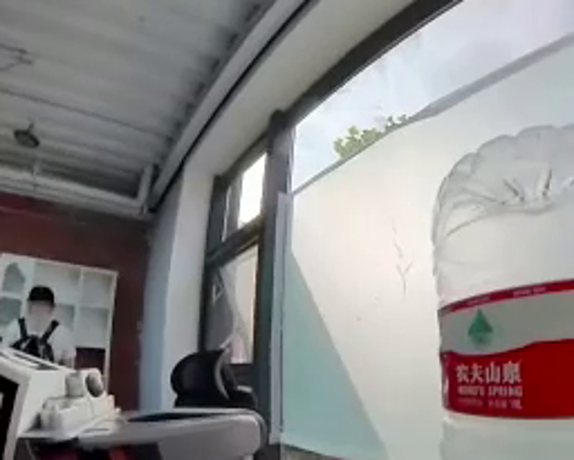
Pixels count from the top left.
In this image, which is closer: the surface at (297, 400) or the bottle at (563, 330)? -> the bottle at (563, 330)
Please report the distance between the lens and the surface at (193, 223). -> 2.551 metres
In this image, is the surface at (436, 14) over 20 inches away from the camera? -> yes
